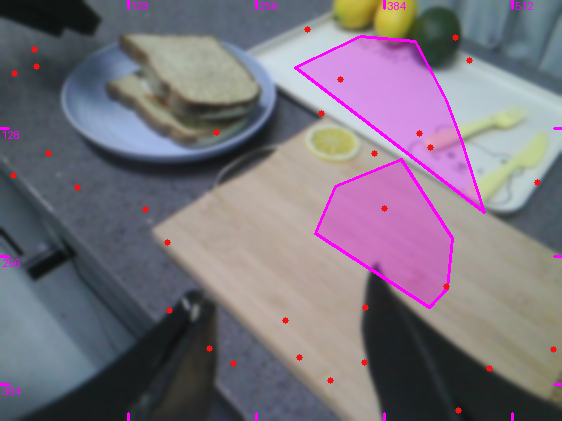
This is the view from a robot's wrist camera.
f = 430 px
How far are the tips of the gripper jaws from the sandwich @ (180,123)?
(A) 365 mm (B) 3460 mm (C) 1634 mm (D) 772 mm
(A) 365 mm
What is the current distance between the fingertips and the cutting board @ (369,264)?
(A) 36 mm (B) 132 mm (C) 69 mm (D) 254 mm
(D) 254 mm
